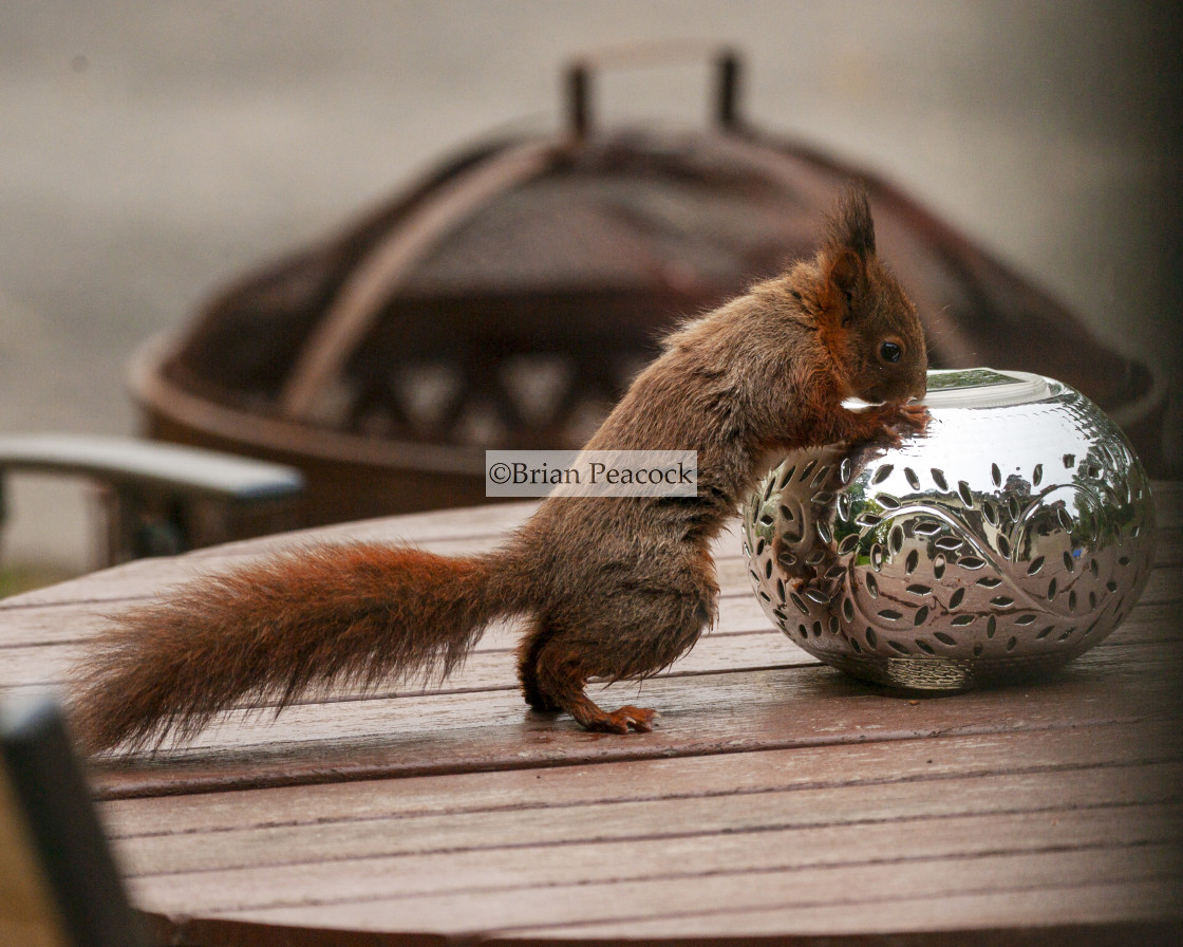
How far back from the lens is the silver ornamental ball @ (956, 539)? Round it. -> Approx. 33 in.
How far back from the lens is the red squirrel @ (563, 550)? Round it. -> Approx. 34 in.
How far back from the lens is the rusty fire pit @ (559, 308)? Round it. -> Approx. 74 in.
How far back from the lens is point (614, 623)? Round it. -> Approx. 34 in.
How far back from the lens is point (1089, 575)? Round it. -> Approx. 34 in.
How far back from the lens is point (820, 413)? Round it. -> Approx. 35 in.
